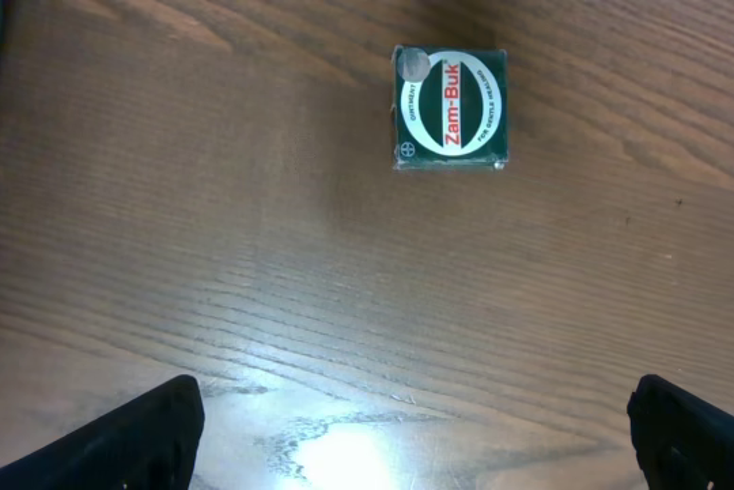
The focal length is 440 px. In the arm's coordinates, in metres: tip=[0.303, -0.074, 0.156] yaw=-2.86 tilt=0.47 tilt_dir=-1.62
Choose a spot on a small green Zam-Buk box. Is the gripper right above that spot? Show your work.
Small green Zam-Buk box: at (451, 80)
Where the gripper would land: (365, 300)
Gap right in the image ≈ 0.044 m
Gap up in the image ≈ 0.121 m
Image right, in the arm's axes = (cos(yaw), sin(yaw)) = (cos(-2.86), sin(-2.86)) = (-0.961, -0.278)
Image up, in the arm's axes = (-sin(yaw), cos(yaw)) = (0.278, -0.961)
Move = gap right · image right + gap up · image up = 0.044 · (-0.961, -0.278) + 0.121 · (0.278, -0.961) = (-0.009, -0.129) m
Goal = tip + move = (0.303, -0.074) + (-0.009, -0.129) = (0.294, -0.203) m
Distance to move = √((-0.009)² + (-0.129)²) = 0.129 m
Lined up (within 0.02 m)? 0.129 ≥ 0.02, so no
